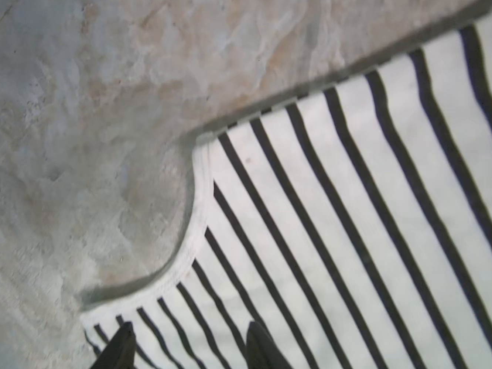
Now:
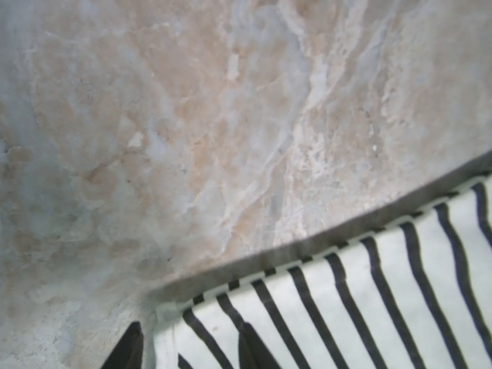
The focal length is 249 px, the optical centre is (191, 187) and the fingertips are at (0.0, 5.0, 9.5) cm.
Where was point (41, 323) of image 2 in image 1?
[107, 161]
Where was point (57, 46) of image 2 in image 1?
out of view
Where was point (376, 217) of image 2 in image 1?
[429, 35]
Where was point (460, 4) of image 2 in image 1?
out of view
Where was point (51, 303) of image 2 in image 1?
[114, 142]
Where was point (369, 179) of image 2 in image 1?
out of view
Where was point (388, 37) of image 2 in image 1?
out of view
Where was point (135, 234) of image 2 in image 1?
[179, 75]
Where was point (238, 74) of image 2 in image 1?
out of view
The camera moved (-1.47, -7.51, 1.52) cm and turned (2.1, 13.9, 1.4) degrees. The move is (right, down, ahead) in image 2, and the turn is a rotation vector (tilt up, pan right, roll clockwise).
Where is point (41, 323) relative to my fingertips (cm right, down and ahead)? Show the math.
In image 1: (107, 161)
Lens distortion: small
With the camera's turn undone = (107, 161) rotated by (-2.1, -13.9, -1.4) degrees = (32, 171)
Disparity in y = 171 − 323 = -152 px
Pixels from centre = 171 − 187 = -16 px
Depth = (focal length × move down − pixels from centre × move ahead) / disparity = (249 × (-7.51) − (-16) × 1.52) / (-152) = (-1869.99 − (-24.32)) / (-152) = -1845.67 / (-152) = 12.1 cm
Right of the camera ≈ -7.3 cm
Down from the camera ≈ 6.1 cm
From the fingertips = (right, down, depth) − fingertips = (-7.3, 6.1, 12.1) − (0.0, 5.0, 9.5) = (-7.3, 1.1, 2.6) cm
Between the fingers? no
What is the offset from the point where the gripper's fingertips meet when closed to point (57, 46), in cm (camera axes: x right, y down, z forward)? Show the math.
In image 1: out of view, so can't triangulate
Depth ≈ 10.6 cm
Right of the camera ≈ -5.8 cm
Down from the camera ≈ -5.7 cm
From the fingertips = (right, down, depth) − fingertips = (-5.8, -5.7, 10.6) − (0.0, 5.0, 9.5) = (-5.8, -10.7, 1.1) cm
Between the fingers? no
